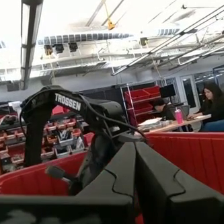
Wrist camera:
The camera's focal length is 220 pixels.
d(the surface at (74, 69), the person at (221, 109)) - 3.21 m
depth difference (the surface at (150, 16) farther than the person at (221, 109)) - 1.17 m
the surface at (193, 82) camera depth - 5.06 m
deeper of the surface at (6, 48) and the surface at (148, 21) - The surface at (148, 21)
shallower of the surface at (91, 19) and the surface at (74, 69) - The surface at (91, 19)
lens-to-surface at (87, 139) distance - 2.38 m
